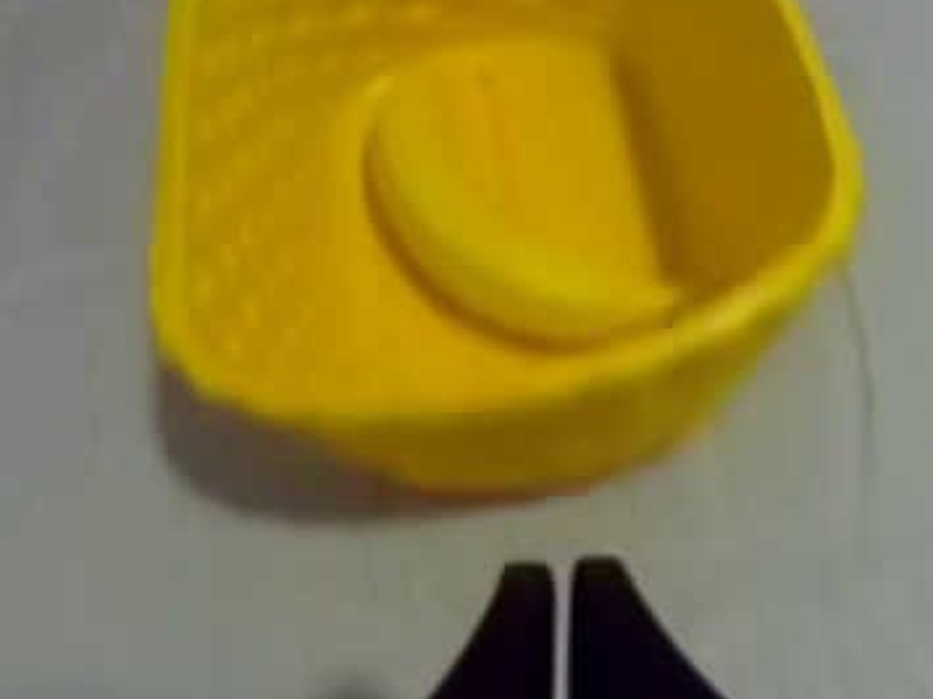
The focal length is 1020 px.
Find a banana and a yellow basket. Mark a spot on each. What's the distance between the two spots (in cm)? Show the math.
Banana: at (500, 227), depth ≈ 38.4 cm
Yellow basket: at (256, 277), depth ≈ 32.8 cm
Difference in the image plane ≈ 8.3 cm
Depth difference = 38.4 − 32.8 = 5.6 cm
Straight-line distance = √(difference in the image plane² + depth difference²) = √(8.3² + 5.6²) = 10.0 cm
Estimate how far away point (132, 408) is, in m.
0.382
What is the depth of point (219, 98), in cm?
33.2
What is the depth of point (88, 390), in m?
0.388
